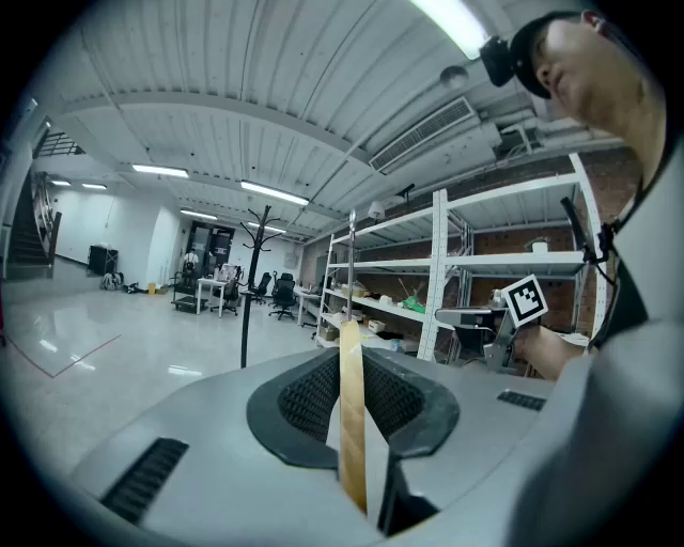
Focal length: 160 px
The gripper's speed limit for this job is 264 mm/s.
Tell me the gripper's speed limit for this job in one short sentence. The gripper's speed limit for this job is 264 mm/s.
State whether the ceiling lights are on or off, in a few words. They are on.
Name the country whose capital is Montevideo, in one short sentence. Montevideo is the capital of Uruguay.
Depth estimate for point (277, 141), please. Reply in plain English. Seen from the camera, point (277, 141) lies at a depth of 5.7 ft.
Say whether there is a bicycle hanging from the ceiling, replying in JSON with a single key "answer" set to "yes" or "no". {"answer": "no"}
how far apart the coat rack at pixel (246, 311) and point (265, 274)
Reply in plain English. In the real scene, the coat rack at pixel (246, 311) and point (265, 274) are separated by 15.4 ft, point to point.
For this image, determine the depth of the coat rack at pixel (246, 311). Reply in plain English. From where the picture was taken, the coat rack at pixel (246, 311) is about 4.0 ft away.
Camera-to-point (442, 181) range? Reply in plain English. From the viewpoint of this photo, point (442, 181) is 5.3 ft away.
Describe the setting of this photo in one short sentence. It is a large indoor workspace with a glossy pale floor, metal shelving, desks and office chairs.
